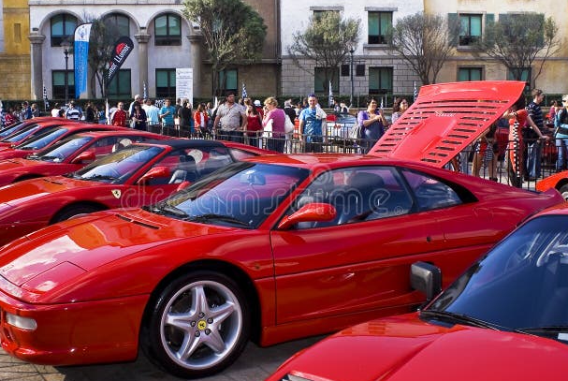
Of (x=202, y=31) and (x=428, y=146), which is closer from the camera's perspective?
(x=428, y=146)

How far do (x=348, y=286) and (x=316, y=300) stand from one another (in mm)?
272

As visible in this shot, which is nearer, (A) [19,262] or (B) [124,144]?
(A) [19,262]

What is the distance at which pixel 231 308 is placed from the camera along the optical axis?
4.90m

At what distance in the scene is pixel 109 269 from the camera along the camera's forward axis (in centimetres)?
458

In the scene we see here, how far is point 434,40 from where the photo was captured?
46514 millimetres

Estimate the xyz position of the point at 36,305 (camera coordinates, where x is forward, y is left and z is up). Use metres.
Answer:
(4.41, 1.47, -0.68)

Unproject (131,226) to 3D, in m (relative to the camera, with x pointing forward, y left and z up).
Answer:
(5.44, 1.11, -0.26)

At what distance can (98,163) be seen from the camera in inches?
343

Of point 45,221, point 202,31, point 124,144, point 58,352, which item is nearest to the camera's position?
point 58,352

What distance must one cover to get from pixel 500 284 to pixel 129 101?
143ft

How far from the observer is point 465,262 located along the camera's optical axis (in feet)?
19.3

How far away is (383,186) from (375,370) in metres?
3.16

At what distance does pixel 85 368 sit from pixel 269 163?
6.79 feet

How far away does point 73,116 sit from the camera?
91.4 feet

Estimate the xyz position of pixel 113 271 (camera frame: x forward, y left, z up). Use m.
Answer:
(4.57, 1.04, -0.49)

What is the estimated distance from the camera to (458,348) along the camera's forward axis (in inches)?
109

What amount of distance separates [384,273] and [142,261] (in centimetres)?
182

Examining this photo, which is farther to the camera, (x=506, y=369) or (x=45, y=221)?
(x=45, y=221)

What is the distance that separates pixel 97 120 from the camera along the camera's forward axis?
33.0 metres

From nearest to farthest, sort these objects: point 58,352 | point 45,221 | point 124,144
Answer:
1. point 58,352
2. point 45,221
3. point 124,144

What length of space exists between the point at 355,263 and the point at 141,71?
4313cm

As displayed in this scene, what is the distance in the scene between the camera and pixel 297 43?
46.6 metres
